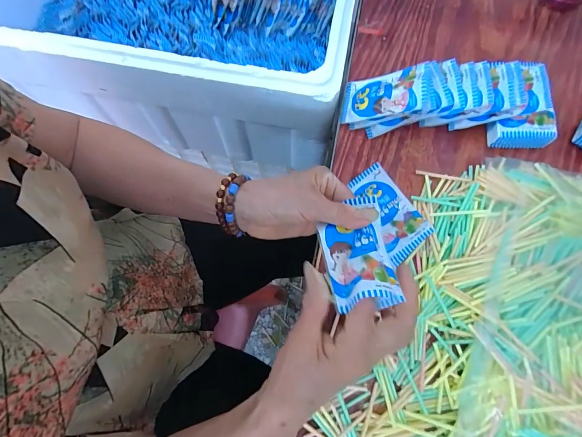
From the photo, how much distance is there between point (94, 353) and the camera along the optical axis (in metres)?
0.250

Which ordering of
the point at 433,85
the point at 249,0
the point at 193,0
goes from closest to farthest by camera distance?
the point at 433,85 → the point at 249,0 → the point at 193,0

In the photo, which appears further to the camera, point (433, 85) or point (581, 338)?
point (433, 85)

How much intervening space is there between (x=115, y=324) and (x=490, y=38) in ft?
1.937

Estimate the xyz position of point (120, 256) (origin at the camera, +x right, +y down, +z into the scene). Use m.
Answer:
(-0.190, 0.043, 0.359)

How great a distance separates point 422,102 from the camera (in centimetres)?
37.6

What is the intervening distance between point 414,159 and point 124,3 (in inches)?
23.71

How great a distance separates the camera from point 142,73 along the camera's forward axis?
43.9 cm

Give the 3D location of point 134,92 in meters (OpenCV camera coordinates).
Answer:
(-0.237, -0.190, 0.487)

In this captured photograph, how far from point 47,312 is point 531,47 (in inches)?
24.68

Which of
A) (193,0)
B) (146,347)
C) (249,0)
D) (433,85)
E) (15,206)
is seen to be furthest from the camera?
(193,0)

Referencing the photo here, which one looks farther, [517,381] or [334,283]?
[517,381]

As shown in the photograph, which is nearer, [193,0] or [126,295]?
[126,295]

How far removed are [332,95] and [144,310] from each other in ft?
1.100

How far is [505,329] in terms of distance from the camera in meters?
0.320

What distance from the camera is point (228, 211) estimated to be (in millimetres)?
289

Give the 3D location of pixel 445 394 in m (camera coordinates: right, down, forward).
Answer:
(0.161, 0.183, 0.334)

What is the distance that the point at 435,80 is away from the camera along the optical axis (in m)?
0.383

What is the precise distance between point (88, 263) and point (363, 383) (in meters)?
0.283

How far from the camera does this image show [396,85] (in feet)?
1.288

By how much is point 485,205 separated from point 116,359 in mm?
430

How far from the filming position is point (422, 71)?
1.261 ft

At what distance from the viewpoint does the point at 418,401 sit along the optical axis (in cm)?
33.2
